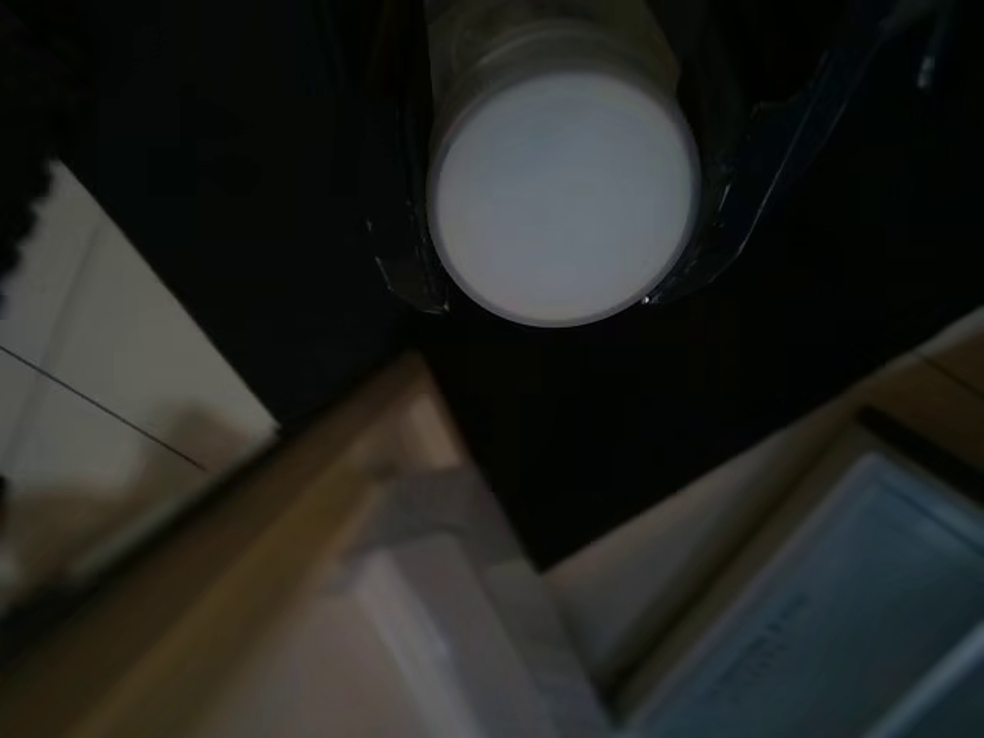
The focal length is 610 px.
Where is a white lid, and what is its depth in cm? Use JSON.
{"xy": [565, 180], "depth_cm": 7.1}
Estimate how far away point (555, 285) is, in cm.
7.9
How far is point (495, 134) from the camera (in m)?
0.068
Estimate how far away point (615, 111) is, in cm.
6.7
